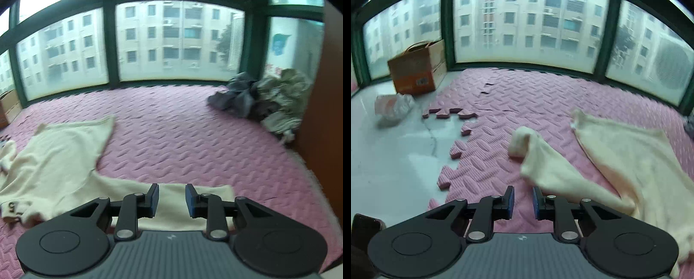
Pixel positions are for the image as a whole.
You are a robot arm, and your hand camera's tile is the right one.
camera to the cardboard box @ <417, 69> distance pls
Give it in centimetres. Close to 34 cm.
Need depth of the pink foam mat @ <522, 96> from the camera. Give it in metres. It's roughly 0.37 m from the lens.
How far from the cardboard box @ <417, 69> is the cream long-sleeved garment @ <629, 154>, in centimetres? approx 57 cm
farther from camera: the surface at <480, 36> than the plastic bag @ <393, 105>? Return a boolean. true
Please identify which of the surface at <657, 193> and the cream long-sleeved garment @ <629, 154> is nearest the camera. Closer: the surface at <657, 193>
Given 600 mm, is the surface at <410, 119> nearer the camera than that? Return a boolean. true
